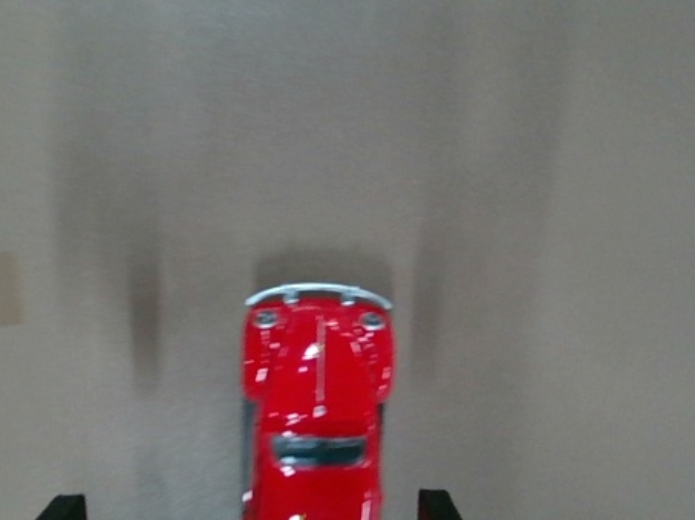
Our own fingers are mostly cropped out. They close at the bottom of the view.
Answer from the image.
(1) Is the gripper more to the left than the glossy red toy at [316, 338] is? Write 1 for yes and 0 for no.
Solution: 1
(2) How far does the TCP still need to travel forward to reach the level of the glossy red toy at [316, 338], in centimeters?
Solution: 0.6 cm.
